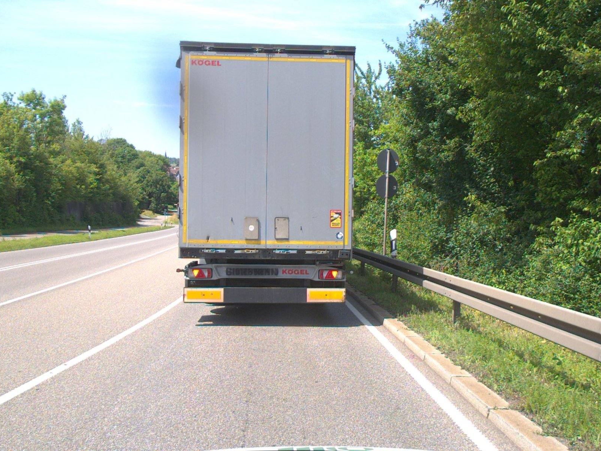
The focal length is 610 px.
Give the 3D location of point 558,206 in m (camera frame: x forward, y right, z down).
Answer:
(13.50, 5.72, -0.41)

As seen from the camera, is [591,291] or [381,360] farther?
[591,291]

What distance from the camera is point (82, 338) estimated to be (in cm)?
798

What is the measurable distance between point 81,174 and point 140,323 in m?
68.7

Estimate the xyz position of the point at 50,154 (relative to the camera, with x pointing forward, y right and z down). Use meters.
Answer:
(66.50, -27.51, -7.45)

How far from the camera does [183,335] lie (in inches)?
325

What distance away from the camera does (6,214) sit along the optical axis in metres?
49.8

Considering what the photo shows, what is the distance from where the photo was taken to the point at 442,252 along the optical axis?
1717cm

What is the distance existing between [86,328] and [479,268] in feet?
28.6

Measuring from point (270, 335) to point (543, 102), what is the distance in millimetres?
6398

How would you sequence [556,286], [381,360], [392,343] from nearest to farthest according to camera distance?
[381,360] → [392,343] → [556,286]

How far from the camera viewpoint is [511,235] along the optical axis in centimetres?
1461

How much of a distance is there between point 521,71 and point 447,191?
17.5ft

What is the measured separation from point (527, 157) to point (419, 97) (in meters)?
3.73

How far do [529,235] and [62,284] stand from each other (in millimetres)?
11048

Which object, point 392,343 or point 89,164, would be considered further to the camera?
point 89,164

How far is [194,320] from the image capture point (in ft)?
30.5

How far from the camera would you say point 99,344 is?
7458mm

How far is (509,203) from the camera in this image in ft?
48.3

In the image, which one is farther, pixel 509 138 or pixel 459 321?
pixel 509 138

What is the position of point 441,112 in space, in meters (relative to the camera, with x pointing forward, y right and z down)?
(15.53, 3.61, -2.75)

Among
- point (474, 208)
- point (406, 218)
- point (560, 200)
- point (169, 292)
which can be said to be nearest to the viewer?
point (560, 200)

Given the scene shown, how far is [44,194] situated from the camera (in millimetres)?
59239
